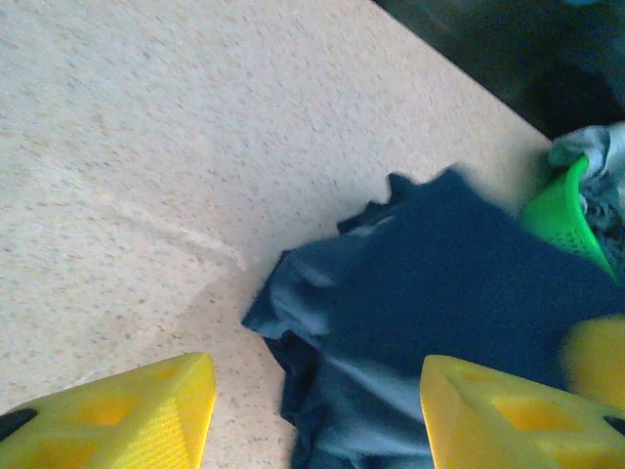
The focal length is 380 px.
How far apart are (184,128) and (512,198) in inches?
17.43

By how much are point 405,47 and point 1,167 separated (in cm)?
45.9

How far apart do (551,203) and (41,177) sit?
0.533 m

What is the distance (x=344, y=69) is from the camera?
43.9 cm

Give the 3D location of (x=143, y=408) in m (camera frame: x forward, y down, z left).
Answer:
(0.065, 0.030, 0.029)

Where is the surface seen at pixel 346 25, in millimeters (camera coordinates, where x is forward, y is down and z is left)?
(456, -251, -41)

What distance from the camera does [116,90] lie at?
0.317 metres

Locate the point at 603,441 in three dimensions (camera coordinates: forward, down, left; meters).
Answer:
(0.056, 0.031, -0.043)

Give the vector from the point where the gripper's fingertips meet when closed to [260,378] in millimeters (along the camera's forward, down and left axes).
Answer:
(227, 88, 45)

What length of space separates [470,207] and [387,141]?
0.293 meters

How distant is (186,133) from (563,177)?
0.442 m

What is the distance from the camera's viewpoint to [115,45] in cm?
32.4

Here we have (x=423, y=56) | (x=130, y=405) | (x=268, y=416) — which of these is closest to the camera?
(x=130, y=405)

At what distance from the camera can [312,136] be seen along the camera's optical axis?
0.398 metres

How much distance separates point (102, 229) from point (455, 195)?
0.256 meters

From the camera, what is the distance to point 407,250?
17.3 centimetres

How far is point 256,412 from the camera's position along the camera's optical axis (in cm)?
31.2

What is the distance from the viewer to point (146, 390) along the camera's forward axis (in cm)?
7.1

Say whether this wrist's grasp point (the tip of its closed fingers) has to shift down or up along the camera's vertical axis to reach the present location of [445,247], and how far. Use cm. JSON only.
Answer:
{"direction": "up", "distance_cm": 2.8}

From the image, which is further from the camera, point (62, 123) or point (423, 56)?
point (423, 56)

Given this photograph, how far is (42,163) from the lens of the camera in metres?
0.281

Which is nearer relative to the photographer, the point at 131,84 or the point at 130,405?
the point at 130,405

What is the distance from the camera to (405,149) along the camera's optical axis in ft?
1.495

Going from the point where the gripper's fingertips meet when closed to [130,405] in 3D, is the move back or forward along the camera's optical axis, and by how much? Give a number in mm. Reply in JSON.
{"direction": "back", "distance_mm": 23}

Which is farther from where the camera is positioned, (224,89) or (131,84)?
(224,89)

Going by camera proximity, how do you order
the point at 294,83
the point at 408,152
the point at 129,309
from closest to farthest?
the point at 129,309, the point at 294,83, the point at 408,152

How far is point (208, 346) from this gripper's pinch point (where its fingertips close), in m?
0.237
